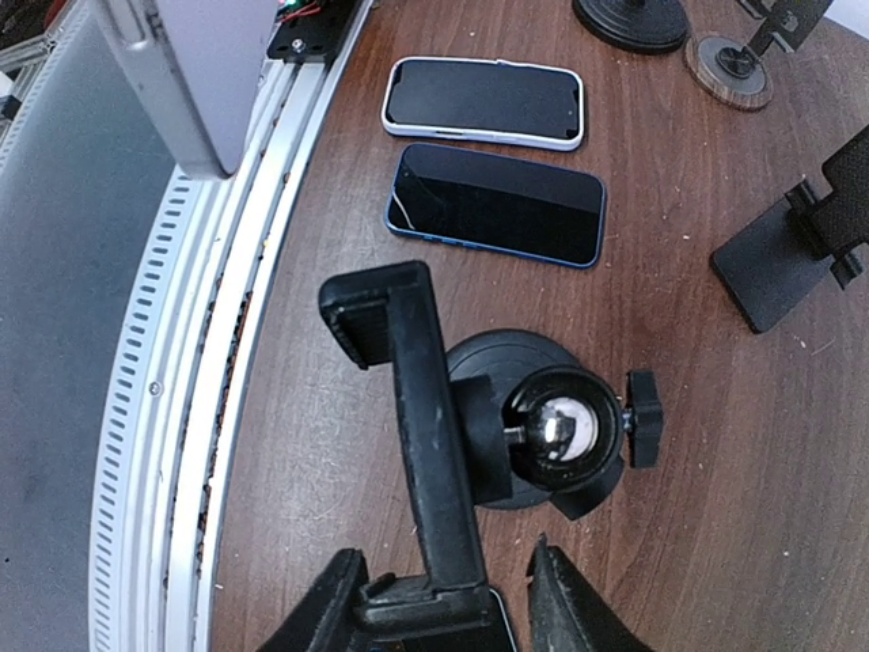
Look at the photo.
> Distance the end effector must still advance to draw even with the phone stand at (780, 257)? I need it in inches.
Approximately 8.5 inches
> image from the wrist: is it up or down to get on the phone stand at (780, 257)
Up
> What is the lateral distance, with direction, from the gripper tips to the phone stand at (780, 257)? I need it in inches.
10.0 inches right
